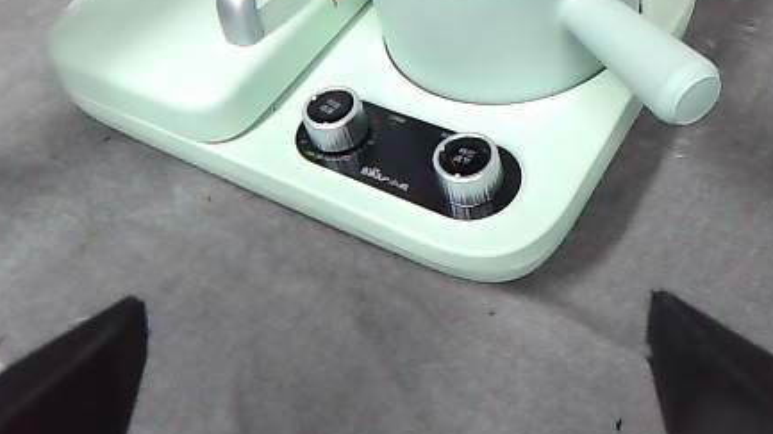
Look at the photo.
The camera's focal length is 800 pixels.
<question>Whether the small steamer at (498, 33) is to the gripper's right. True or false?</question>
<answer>true</answer>
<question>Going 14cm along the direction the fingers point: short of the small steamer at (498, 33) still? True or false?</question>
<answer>true</answer>
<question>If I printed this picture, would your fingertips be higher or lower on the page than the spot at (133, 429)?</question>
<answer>higher</answer>
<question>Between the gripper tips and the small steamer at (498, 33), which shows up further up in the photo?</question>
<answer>the small steamer at (498, 33)</answer>
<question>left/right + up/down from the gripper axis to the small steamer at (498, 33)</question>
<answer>right: 5.1cm and down: 2.9cm</answer>
